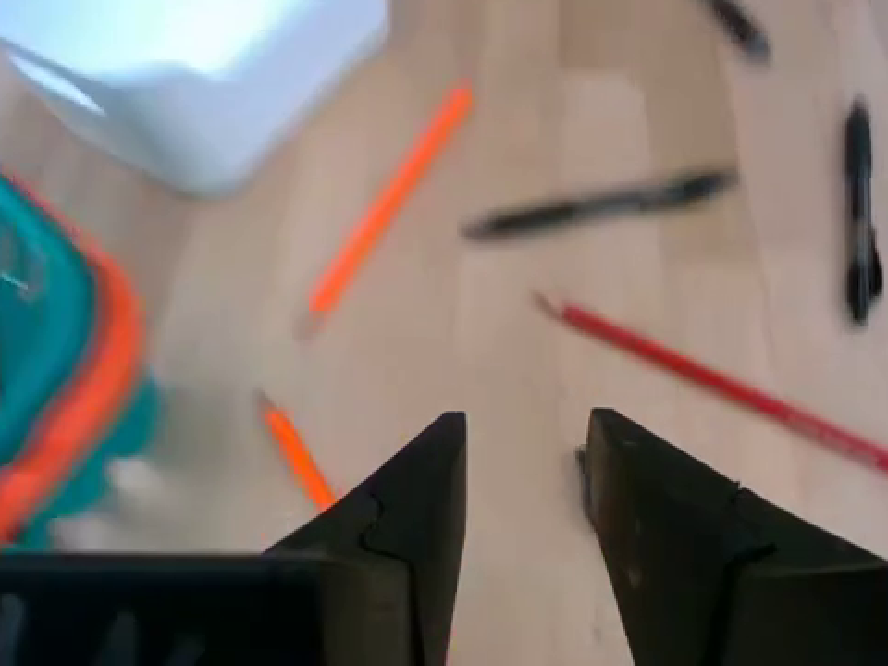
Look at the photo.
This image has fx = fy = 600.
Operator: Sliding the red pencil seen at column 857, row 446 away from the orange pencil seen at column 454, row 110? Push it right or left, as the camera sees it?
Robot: right
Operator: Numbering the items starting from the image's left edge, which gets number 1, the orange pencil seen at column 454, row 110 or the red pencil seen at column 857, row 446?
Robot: the orange pencil
